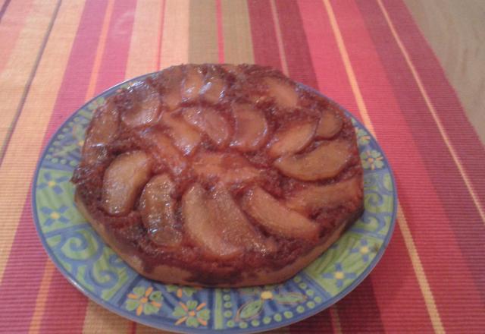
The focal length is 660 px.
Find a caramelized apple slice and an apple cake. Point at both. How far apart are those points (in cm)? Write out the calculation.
Caramelized apple slice: at (277, 215), depth ≈ 51.0 cm
Apple cake: at (220, 175), depth ≈ 52.9 cm
Gap in the image plane ≈ 5.5 cm
Depth gap = 52.9 − 51.0 = 1.9 cm
Total distance = √(gap in the image plane² + depth gap²) = √(5.5² + 1.9²) = 5.8 cm
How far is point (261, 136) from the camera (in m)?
0.556
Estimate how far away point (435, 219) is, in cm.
58.7
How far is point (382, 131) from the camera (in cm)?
66.6
